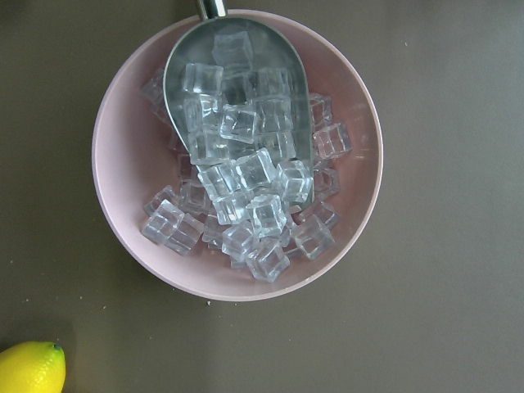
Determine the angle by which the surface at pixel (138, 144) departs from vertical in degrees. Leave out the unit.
20

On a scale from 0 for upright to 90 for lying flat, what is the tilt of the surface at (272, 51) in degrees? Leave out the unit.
27

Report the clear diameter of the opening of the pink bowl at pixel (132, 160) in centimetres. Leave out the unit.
19

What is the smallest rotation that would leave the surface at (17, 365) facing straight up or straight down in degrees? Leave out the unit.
40

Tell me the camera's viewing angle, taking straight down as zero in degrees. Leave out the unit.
1

